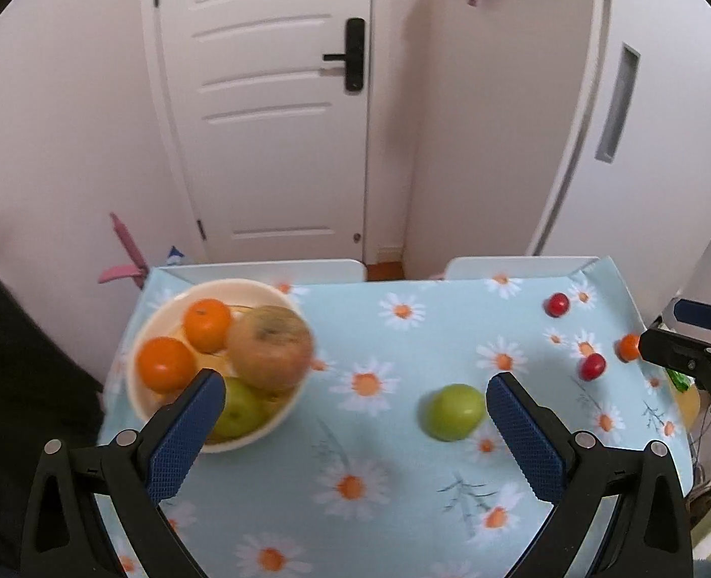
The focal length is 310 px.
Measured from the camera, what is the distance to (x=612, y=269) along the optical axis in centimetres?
34.2

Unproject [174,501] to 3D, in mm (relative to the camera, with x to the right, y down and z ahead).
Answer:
(-164, 193, 195)

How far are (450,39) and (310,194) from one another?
0.82m

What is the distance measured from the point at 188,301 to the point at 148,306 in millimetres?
51

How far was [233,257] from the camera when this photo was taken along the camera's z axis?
1445mm

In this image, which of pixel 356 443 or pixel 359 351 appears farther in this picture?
pixel 359 351

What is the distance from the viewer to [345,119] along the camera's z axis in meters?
1.01

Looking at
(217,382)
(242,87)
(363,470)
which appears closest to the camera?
(217,382)

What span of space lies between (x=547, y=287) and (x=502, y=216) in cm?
21.0

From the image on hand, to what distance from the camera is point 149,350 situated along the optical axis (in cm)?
24.4

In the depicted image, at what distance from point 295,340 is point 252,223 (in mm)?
1207

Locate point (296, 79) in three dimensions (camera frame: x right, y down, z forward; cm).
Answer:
(-20.5, -72.0, 88.1)

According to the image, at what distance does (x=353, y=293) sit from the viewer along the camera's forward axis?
1.222 ft

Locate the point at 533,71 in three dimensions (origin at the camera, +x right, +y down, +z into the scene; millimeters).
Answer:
(285, -345, 342)

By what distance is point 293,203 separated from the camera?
125.9 cm

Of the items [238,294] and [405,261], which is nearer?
[238,294]

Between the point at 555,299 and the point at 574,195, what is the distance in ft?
0.61

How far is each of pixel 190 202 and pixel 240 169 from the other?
291 mm

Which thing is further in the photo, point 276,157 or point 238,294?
point 276,157

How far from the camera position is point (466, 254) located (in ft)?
2.44

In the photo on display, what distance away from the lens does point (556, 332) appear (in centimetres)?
33.3

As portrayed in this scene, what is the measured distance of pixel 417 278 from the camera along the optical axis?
124.6 centimetres

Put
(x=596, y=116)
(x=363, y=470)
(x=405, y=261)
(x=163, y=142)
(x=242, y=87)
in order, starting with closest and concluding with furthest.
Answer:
(x=363, y=470) → (x=596, y=116) → (x=242, y=87) → (x=163, y=142) → (x=405, y=261)
